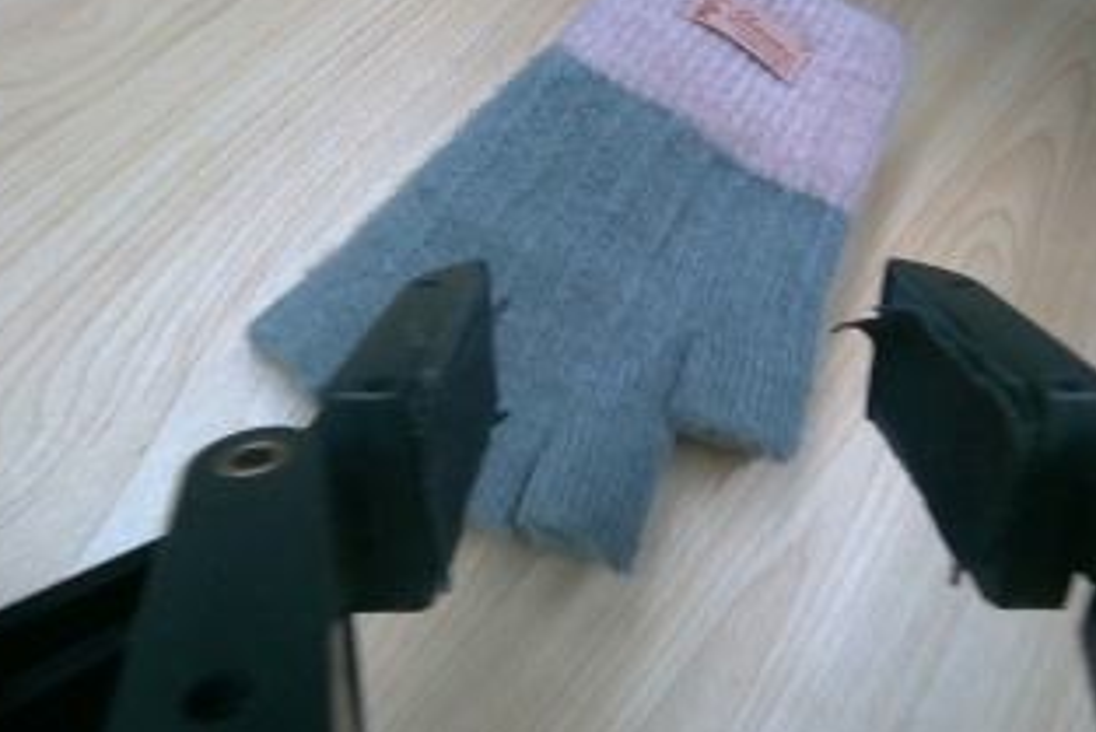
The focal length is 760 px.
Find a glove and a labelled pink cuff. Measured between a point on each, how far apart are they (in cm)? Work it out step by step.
Glove: at (646, 183), depth ≈ 19.4 cm
Labelled pink cuff: at (789, 113), depth ≈ 18.8 cm
Gap across the image ≈ 3.9 cm
Depth gap = 19.4 - 18.8 = 0.6 cm
Straight-line distance = sqrt(gap across the image^2 + depth gap^2) = sqrt(3.9^2 + 0.6^2) = 3.9 cm
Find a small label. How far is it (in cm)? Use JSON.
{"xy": [719, 8], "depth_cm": 18.7}
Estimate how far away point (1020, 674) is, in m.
0.171
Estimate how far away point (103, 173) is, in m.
0.188
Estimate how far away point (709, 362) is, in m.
0.181
